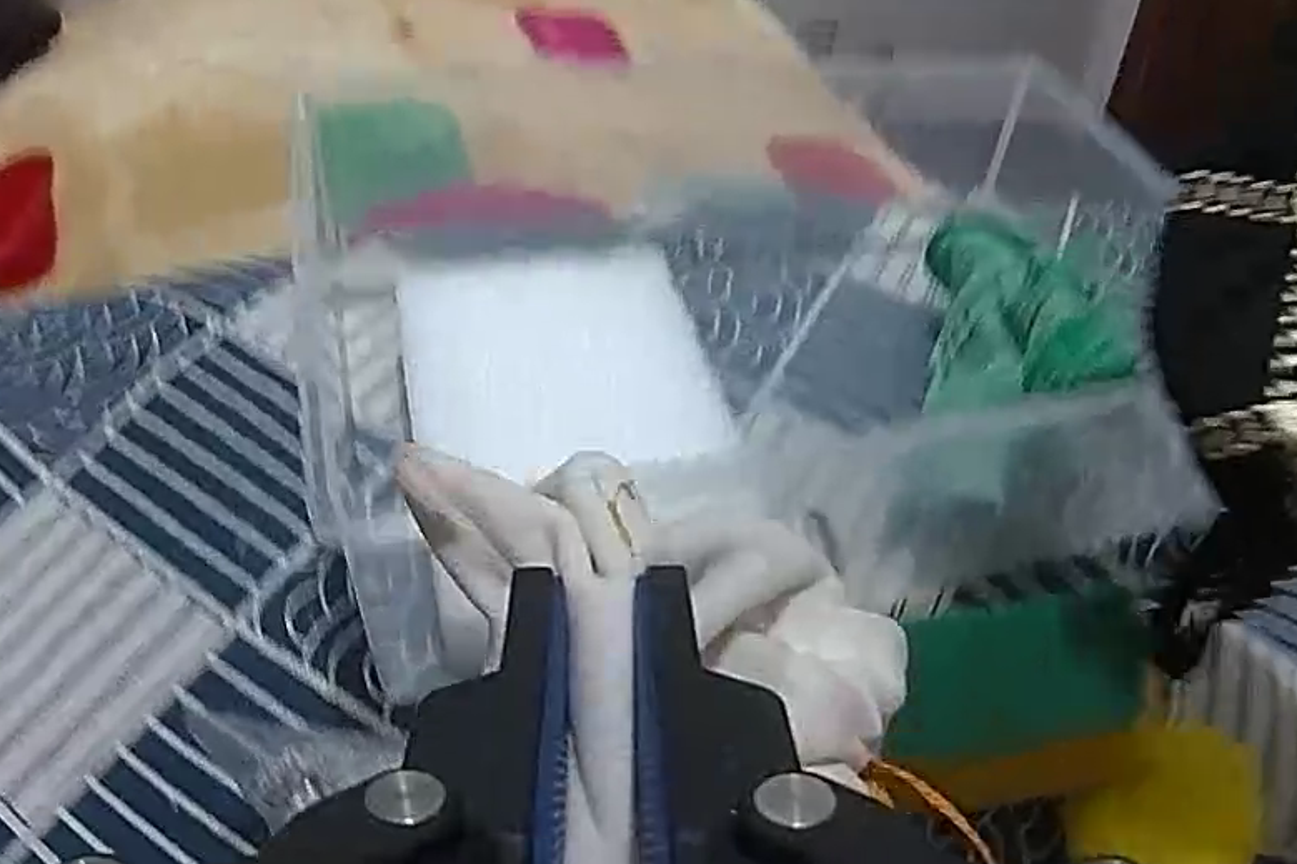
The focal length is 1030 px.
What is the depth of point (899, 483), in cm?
20.5
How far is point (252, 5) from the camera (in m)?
0.70
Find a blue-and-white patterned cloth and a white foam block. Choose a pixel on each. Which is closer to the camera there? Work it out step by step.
Blue-and-white patterned cloth: pixel (119, 653), depth ≈ 21.7 cm
White foam block: pixel (535, 360), depth ≈ 26.5 cm
Comparison: 21.7 < 26.5
Closer: blue-and-white patterned cloth
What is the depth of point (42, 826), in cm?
18.0
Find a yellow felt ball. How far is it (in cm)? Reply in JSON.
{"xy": [1182, 811], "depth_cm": 17.8}
